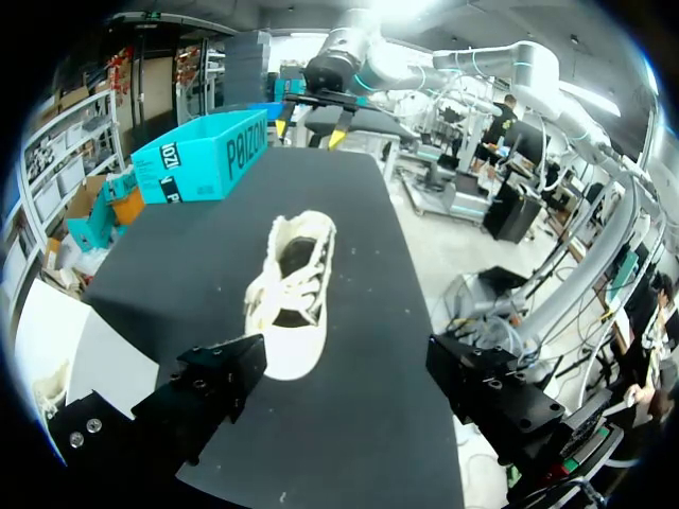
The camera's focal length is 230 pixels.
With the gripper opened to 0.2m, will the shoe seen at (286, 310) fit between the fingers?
yes

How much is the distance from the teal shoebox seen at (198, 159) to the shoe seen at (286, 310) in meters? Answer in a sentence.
The 3D distance between the teal shoebox seen at (198, 159) and the shoe seen at (286, 310) comes to 0.396m.

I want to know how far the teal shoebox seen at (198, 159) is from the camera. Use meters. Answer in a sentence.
The camera sees the teal shoebox seen at (198, 159) at a depth of 0.372m.

